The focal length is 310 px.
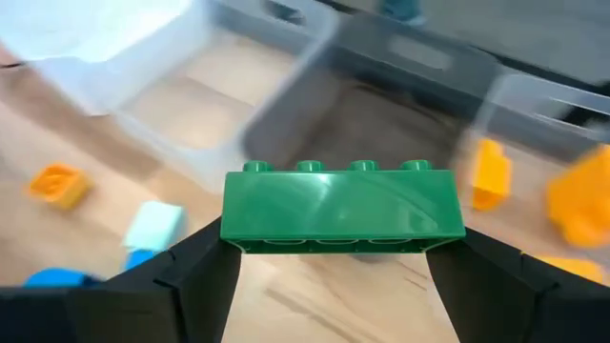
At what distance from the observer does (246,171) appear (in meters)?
0.089

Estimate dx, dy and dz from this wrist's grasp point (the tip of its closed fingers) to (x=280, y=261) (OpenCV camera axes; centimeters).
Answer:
(-3.0, 5.4, 14.5)

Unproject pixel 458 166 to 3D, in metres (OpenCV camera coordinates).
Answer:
(0.149, -0.006, 0.300)

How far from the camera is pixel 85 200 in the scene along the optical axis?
0.916 ft

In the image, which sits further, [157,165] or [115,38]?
[115,38]

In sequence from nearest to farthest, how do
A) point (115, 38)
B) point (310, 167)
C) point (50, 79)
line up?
point (310, 167) → point (50, 79) → point (115, 38)

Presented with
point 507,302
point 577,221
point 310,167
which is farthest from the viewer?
point 577,221

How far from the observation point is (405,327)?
0.754 feet

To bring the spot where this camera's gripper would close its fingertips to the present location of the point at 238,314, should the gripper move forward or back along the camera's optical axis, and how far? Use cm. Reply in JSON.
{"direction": "forward", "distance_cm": 12.4}

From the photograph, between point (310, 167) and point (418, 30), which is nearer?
point (310, 167)

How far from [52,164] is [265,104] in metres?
0.201

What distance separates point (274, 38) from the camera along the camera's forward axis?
35.6 cm

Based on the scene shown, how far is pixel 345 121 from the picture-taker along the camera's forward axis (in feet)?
1.076

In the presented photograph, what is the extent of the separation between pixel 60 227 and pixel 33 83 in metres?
0.199

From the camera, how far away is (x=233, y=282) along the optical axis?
3.66 inches

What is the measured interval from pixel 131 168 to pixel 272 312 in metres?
0.191

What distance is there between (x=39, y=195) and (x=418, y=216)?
0.306m

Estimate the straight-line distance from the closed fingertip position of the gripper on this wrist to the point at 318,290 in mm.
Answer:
152

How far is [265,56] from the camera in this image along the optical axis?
1.231 ft

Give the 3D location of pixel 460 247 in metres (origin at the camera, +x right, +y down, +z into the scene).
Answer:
(0.042, 0.020, 0.083)

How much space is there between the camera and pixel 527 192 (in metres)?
0.285

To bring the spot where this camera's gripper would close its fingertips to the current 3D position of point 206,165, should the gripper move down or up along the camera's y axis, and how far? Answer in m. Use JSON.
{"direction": "up", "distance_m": 0.024}

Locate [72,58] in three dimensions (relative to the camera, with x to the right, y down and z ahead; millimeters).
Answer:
(-197, -97, 261)

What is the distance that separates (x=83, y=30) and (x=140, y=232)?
290 millimetres

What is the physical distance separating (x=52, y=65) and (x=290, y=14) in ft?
0.718

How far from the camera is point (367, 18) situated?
286 millimetres

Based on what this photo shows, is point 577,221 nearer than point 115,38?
Yes
